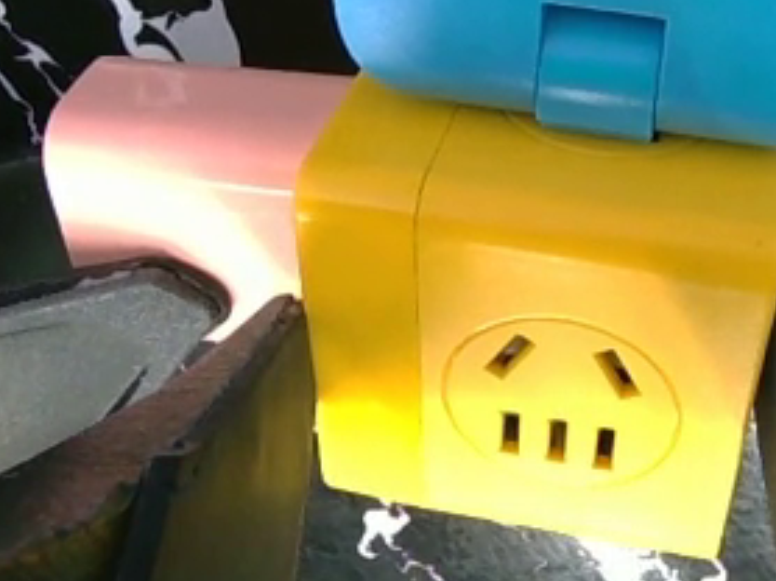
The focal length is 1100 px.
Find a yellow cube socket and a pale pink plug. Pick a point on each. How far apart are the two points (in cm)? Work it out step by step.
Yellow cube socket: pixel (545, 305), depth ~ 13.0 cm
Pale pink plug: pixel (171, 160), depth ~ 15.0 cm
Difference in the image plane ~ 5.4 cm
Depth difference = 15.0 - 13.0 = 2.0 cm
Distance = sqrt(difference in the image plane**2 + depth difference**2) = sqrt(5.4**2 + 2.0**2) = 5.8 cm
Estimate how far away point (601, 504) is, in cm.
14.9
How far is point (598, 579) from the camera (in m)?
0.26
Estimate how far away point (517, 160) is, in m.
0.13
